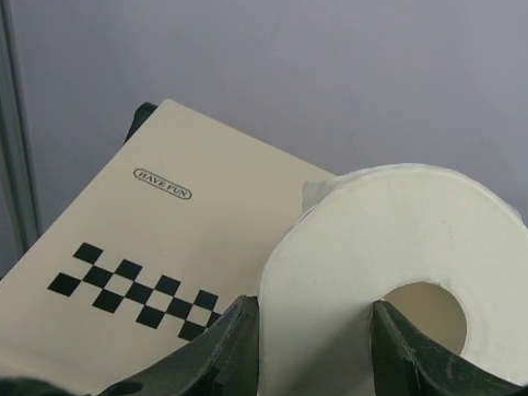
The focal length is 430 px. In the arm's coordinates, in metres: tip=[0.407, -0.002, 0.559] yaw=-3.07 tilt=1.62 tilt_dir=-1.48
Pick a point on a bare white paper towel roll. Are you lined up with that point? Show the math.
Bare white paper towel roll: at (336, 251)
Going straight down, the gripper lands at: (316, 305)
Gap right in the image ≈ -0.002 m
Gap up in the image ≈ 0.006 m
Image right, in the arm's axes = (cos(yaw), sin(yaw)) = (cos(-3.07), sin(-3.07)) = (-0.997, -0.072)
Image up, in the arm's axes = (-sin(yaw), cos(yaw)) = (0.072, -0.997)
Move = gap right × image right + gap up × image up = -0.002 × (-0.997, -0.072) + 0.006 × (0.072, -0.997) = (0.002, -0.006) m
Goal = tip + move = (0.407, -0.002) + (0.002, -0.006) = (0.409, -0.008) m
Distance to move = √(0.002² + (-0.006)²) = 0.006 m
Lined up (within 0.02 m)? 0.006 < 0.02, so yes
